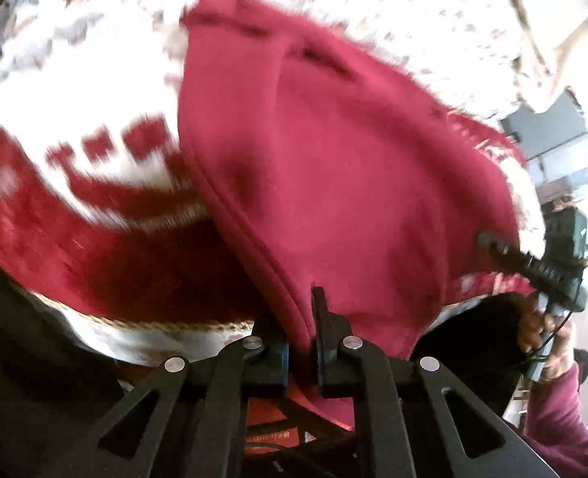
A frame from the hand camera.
Quick one: depth of the spot at pixel (x=496, y=240)?
Answer:
8.5 in
For this image, is the camera closer to the spot at pixel (x=267, y=440) or not, when compared with the spot at pixel (x=334, y=392)? Reply YES or NO.
Answer:
NO
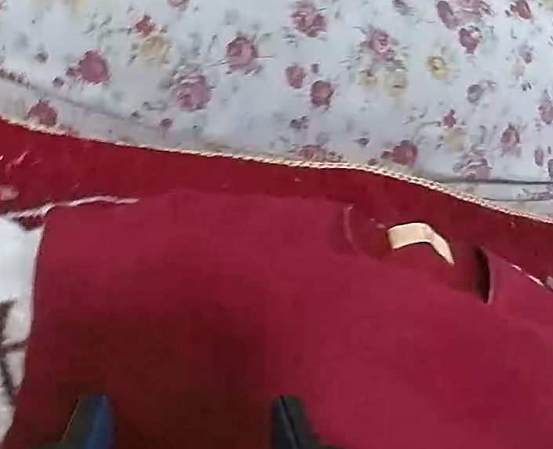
Quick one: depth of the spot at pixel (x=9, y=414)?
Answer:
6.0 in
For this image, is the camera closer to the spot at pixel (x=551, y=173) or not, when compared with the spot at pixel (x=190, y=222)? Reply YES or NO.
Answer:
NO
